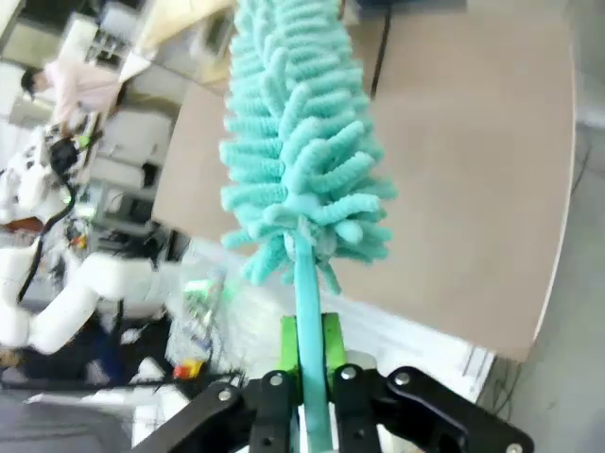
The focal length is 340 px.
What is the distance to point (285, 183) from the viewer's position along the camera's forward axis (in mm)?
144

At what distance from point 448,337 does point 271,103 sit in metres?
0.56

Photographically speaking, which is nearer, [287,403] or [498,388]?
[287,403]

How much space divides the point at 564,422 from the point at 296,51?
1.60 m

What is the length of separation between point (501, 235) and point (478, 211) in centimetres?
5.7

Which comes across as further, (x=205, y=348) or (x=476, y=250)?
(x=205, y=348)

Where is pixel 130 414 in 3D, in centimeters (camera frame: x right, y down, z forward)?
(-50.7, 54.5, 87.4)

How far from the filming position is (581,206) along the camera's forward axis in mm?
1039

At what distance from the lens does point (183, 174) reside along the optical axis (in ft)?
3.96

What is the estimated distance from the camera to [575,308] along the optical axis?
3.350ft

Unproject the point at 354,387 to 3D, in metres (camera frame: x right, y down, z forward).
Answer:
(0.018, 0.047, 0.099)

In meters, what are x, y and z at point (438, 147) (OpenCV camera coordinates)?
(0.260, -0.165, 0.585)

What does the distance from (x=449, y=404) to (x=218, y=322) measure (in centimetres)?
96.7

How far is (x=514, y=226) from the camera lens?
47.1 centimetres

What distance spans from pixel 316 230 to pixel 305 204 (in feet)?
0.04

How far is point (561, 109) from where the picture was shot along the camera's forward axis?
0.41 m

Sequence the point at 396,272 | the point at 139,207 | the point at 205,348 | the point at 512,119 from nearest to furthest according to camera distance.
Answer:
1. the point at 512,119
2. the point at 396,272
3. the point at 205,348
4. the point at 139,207

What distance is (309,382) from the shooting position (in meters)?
0.12

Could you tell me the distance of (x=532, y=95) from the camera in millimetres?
450

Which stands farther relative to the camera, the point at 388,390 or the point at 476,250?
the point at 476,250

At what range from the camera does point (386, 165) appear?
66.7cm

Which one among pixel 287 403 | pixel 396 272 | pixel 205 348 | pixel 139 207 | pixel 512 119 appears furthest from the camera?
pixel 139 207

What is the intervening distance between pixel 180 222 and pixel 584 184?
1.59 m
